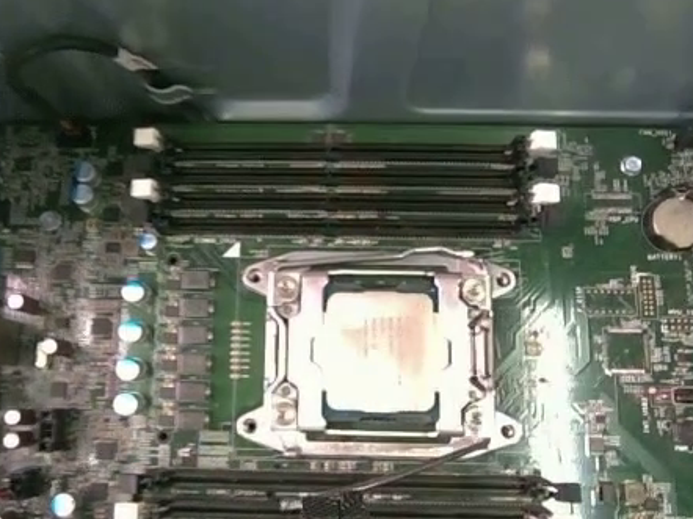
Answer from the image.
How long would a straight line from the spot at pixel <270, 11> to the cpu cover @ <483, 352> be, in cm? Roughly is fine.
14 centimetres

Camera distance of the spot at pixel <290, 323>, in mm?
228 millimetres

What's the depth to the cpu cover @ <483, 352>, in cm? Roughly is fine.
23 centimetres

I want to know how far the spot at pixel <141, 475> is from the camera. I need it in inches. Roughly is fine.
8 inches

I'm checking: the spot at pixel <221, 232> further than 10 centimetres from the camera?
yep

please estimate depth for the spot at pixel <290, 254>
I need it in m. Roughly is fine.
0.24 metres

